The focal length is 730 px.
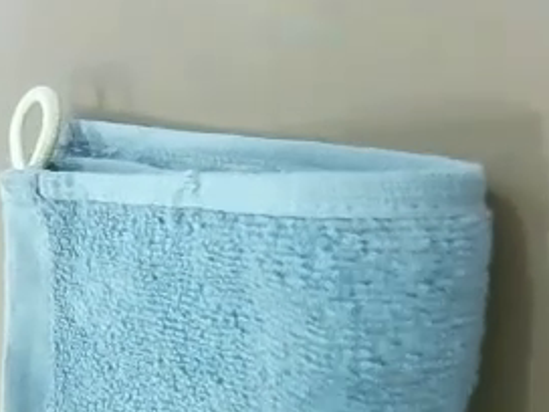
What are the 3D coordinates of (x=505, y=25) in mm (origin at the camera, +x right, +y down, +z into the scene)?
(41, -33, 124)

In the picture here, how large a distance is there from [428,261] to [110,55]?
0.135 meters

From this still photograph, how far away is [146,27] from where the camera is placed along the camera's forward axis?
20.5 cm

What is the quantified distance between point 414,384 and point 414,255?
0.91 inches

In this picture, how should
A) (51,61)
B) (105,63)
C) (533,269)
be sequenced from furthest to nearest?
(51,61) → (105,63) → (533,269)

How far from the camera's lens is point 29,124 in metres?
0.249

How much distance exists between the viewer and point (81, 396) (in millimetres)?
187

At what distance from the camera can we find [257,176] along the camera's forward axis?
153mm

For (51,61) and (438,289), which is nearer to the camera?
(438,289)

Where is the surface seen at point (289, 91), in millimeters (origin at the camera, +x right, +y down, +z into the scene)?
(3, -26, 164)

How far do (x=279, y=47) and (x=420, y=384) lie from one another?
3.26 inches

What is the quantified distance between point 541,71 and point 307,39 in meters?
0.057

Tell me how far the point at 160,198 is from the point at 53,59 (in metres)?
0.104

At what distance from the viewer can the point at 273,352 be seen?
0.142 m

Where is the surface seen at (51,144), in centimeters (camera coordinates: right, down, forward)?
(-6.8, -2.0, 21.6)

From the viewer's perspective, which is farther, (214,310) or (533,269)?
(214,310)

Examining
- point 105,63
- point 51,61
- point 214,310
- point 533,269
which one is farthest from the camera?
point 51,61

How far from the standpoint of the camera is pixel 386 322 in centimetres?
12.8

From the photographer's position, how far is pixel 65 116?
9.52 inches

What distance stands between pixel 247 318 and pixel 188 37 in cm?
8.1

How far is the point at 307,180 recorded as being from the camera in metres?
0.140

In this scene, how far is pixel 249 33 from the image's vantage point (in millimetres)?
173

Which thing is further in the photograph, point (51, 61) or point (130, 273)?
point (51, 61)
